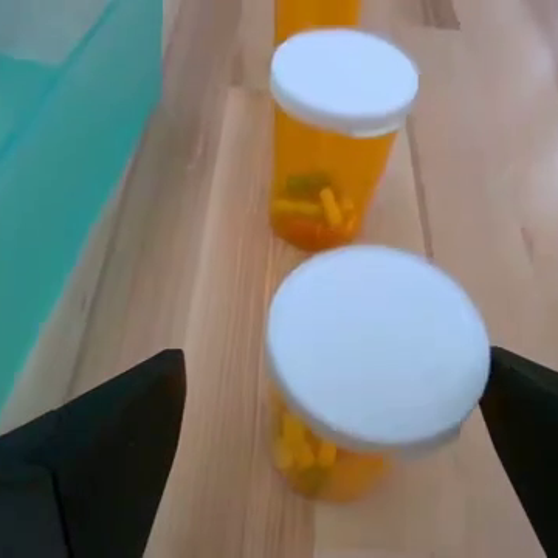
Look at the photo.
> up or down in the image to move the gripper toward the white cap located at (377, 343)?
up
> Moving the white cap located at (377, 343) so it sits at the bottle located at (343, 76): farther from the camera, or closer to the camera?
farther
